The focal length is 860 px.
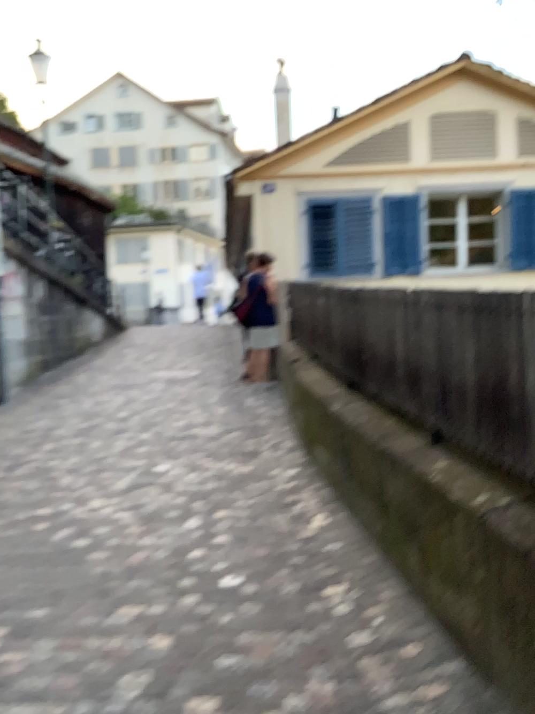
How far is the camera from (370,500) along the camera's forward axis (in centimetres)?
447

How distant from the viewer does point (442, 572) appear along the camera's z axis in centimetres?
319

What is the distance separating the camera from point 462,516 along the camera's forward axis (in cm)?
295

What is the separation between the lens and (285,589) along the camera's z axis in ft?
12.2

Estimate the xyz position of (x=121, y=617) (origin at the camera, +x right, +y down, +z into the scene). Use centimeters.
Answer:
(-59, 104, 345)

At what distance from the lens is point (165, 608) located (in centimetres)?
354

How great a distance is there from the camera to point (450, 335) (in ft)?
11.1

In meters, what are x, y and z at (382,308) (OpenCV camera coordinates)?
(0.58, -0.25, 4.39)

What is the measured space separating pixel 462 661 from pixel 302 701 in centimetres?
58

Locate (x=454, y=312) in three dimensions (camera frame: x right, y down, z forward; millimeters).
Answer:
(715, -171, 3297)

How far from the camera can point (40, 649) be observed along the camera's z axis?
124 inches

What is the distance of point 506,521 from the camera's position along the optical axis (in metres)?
2.60

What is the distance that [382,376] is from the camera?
460cm
